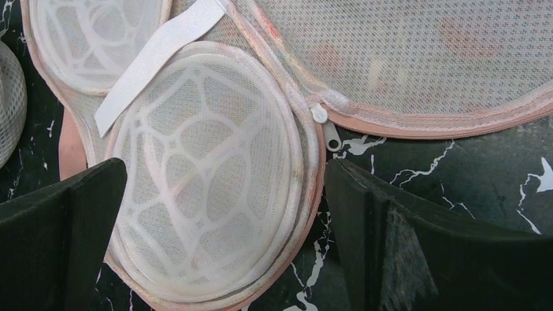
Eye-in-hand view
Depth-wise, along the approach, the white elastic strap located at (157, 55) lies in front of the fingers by 9 centimetres.
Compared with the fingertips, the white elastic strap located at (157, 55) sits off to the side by 5 centimetres left.
